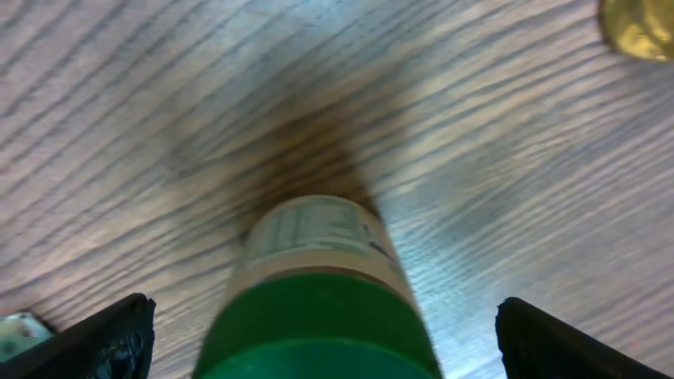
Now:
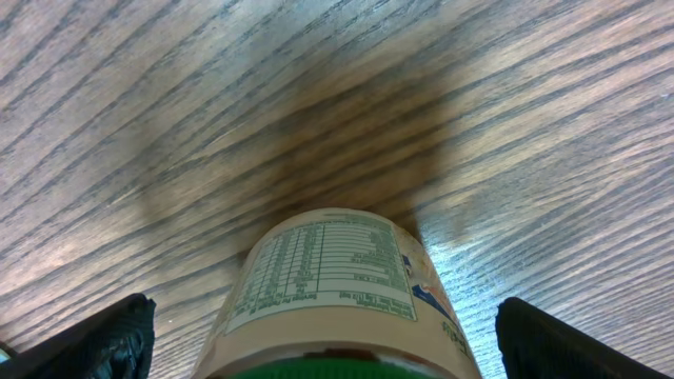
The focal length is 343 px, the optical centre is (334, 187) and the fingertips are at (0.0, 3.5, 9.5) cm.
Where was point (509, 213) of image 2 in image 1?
[446, 197]
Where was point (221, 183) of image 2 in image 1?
[227, 179]
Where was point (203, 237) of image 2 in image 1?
[214, 221]
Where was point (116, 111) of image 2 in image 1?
[147, 124]
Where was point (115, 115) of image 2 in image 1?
[146, 127]
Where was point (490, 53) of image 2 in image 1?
[425, 81]
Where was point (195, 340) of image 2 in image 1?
[204, 308]
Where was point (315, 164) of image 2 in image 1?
[301, 163]
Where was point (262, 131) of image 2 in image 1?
[260, 138]
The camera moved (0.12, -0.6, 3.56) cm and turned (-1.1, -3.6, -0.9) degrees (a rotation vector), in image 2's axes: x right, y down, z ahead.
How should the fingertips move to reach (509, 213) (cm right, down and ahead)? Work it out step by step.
Match in image 1: (446, 197)
Lens distortion: small
Corrected for the turn = (446, 197) rotated by (1.1, 3.6, 0.9) degrees = (470, 193)
Parallax in x = 470 - 509 = -39 px
Pixels from centre = 470 - 334 = 136 px
Depth = (focal length · move right - pixels from centre · move ahead) / parallax = (343 · 0.12 - 136 · 3.56) / (-39) = (41.16 - 484.16) / (-39) = -443 / (-39) = 11.4 cm
Right of the camera = (x - centre x) · depth / focal length = (509 - 334) · 11.4 / 343 = 5.8 cm
Down from the camera = (y - centre y) · depth / focal length = (213 - 187) · 11.4 / 343 = 0.9 cm
Offset = (right, down, depth) - fingertips = (5.8, 0.9, 11.4) - (0.0, 3.5, 9.5) = (5.8, -2.6, 1.9) cm
Between the fingers? no
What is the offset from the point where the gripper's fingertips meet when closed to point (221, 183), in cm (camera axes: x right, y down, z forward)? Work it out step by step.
Match in image 1: (227, 179)
Lens distortion: small
Corrected for the turn = (227, 179) rotated by (1.1, 3.6, 0.9) degrees = (250, 171)
Parallax in x = 250 - 221 = 29 px
Pixels from centre = 250 - 334 = -84 px
Depth = (focal length · move right - pixels from centre · move ahead) / parallax = (343 · 0.12 - (-84) · 3.56) / 29 = (41.16 - (-299.04)) / 29 = 340.2 / 29 = 11.7 cm
Right of the camera = (x - centre x) · depth / focal length = (221 - 334) · 11.7 / 343 = -3.9 cm
Down from the camera = (y - centre y) · depth / focal length = (183 - 187) · 11.7 / 343 = -0.1 cm
Offset = (right, down, depth) - fingertips = (-3.9, -0.1, 11.7) - (0.0, 3.5, 9.5) = (-3.9, -3.6, 2.2) cm
Between the fingers? no
